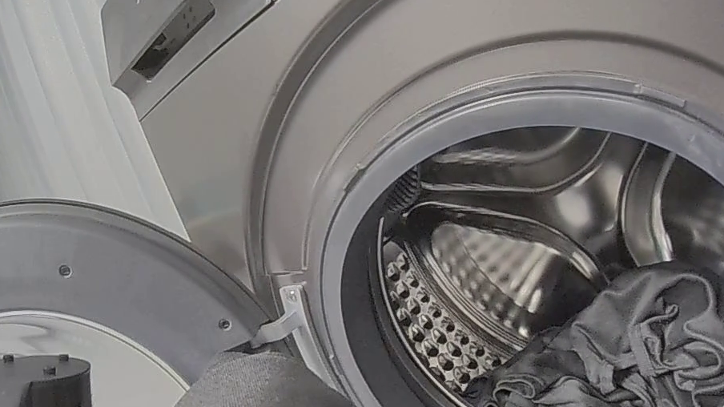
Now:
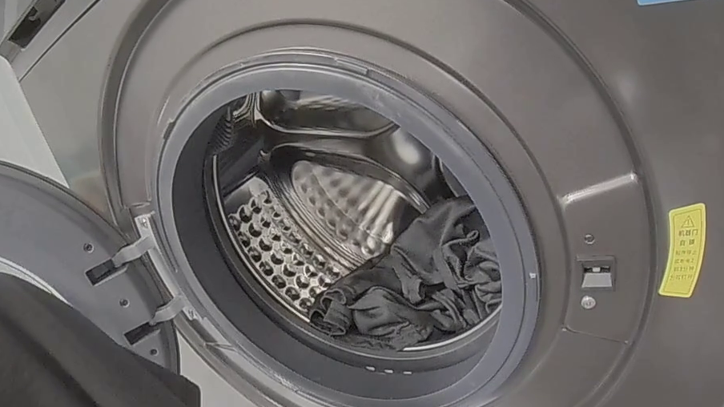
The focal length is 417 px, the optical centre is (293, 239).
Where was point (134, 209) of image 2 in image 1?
[278, 277]
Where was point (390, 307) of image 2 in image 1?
[586, 401]
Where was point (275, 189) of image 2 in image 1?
[414, 254]
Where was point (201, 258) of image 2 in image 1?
[360, 340]
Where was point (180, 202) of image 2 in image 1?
[347, 270]
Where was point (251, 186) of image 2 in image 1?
[388, 250]
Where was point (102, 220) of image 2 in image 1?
[240, 290]
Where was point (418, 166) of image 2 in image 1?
[587, 228]
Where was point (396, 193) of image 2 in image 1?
[554, 258]
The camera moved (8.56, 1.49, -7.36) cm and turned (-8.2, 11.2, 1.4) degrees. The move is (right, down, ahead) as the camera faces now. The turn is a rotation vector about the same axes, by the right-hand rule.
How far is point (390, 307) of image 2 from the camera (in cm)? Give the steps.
Same point in image 1: (586, 401)
Lens distortion: too large to triangulate
Depth by eye: about 42.3 cm
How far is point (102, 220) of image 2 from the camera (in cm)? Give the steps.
Same point in image 1: (240, 290)
Lens distortion: too large to triangulate
Depth by eye: about 39.8 cm
